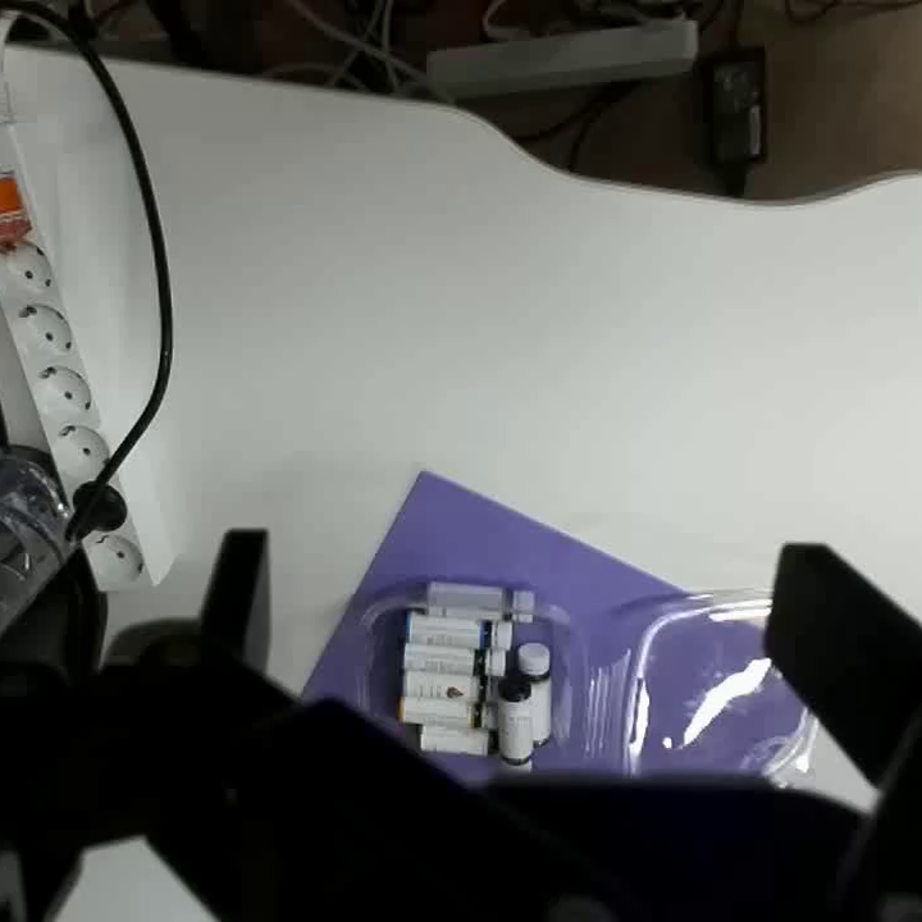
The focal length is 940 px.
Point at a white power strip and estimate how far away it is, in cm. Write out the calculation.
Location: (631, 53)
Endpoints: (430, 79), (697, 43)
Span in the image = √((697 - 430)² + (79 - 43)²) = 269 px
Real span ≈ 33.7 cm
Distance from the camera = focal length × real span / span in the image = 940 × 33.7 / 269 = 117.8 cm
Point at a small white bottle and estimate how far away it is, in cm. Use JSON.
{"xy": [529, 655], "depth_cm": 66.1}
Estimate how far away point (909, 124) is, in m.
1.206
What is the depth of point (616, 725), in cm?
69.9
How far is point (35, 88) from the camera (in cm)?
57.0
